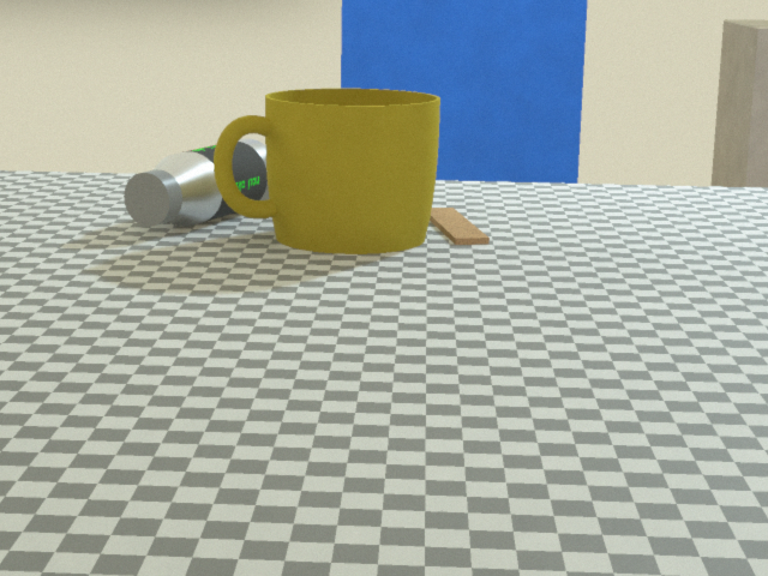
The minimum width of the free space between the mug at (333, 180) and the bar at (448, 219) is 1.3 cm.
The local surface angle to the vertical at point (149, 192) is 0 degrees.
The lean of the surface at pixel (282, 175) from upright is 4 degrees.
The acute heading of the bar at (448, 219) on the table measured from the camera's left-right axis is 80 degrees.
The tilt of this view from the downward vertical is 76 degrees.
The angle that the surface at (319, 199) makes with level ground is 84 degrees.
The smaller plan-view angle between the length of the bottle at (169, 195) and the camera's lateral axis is 66 degrees.
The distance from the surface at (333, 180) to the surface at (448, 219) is 11.7 cm.
